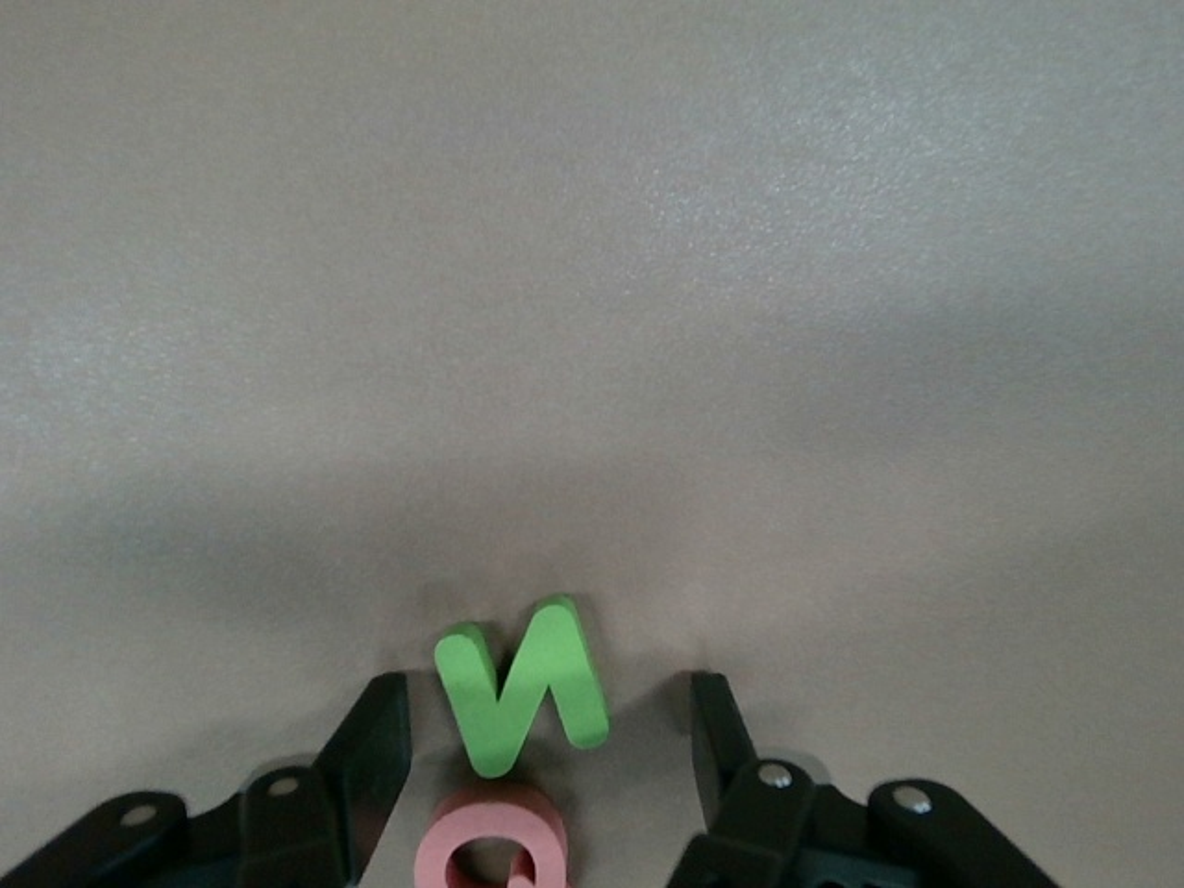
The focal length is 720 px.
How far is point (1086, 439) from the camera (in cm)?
15.3
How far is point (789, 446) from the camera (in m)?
0.151
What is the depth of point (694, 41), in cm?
14.2
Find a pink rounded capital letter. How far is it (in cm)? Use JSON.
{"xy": [515, 813], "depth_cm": 14.7}
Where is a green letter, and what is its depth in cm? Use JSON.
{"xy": [552, 657], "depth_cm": 14.6}
